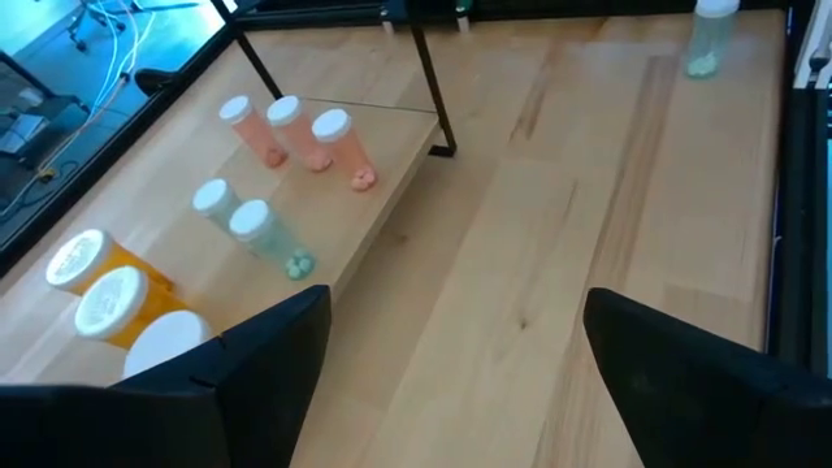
Is the small teal bottle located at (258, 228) broader than 0.4 inches? Answer in JSON.
Answer: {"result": true}
Move the white cap located at (177, 332), not the camera: which way, horizontally, gets it centred in the image? Answer in JSON.
Answer: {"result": "right"}
To head to the small teal bottle, should the white cap located at (177, 332) move down or up in the image? Answer in JSON.
Answer: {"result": "up"}
